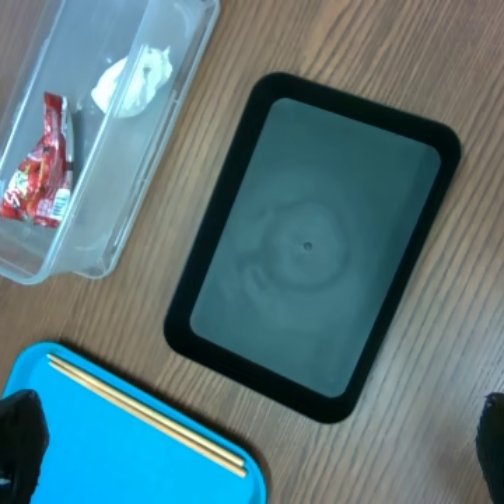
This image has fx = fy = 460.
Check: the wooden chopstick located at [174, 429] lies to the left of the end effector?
Yes.
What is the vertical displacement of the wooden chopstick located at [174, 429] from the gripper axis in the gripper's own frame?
In the gripper frame, the wooden chopstick located at [174, 429]'s up/down displacement from the approach line is 28.4 centimeters down.
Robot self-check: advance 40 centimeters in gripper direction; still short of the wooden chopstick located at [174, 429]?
No.
